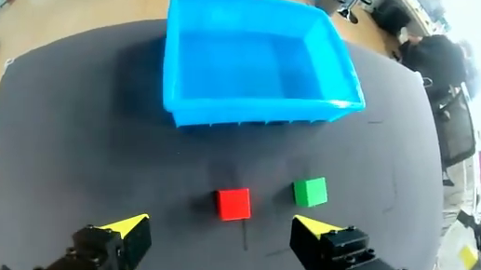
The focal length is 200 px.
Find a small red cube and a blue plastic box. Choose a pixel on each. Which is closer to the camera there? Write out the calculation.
Small red cube: at (234, 202), depth ≈ 18.6 cm
Blue plastic box: at (249, 58), depth ≈ 25.3 cm
Comparison: 18.6 < 25.3
Closer: small red cube
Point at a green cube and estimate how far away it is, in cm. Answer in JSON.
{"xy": [309, 191], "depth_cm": 19.7}
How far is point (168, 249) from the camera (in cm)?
19.2
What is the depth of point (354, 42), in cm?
133.9
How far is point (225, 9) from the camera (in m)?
0.217
